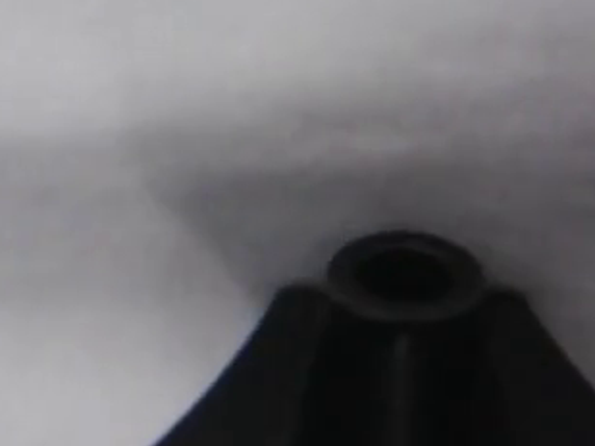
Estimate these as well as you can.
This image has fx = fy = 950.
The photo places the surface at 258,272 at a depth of 122 millimetres.
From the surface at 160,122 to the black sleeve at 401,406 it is 43 millimetres.
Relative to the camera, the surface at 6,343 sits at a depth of 132 millimetres.
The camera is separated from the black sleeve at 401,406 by 106 millimetres.
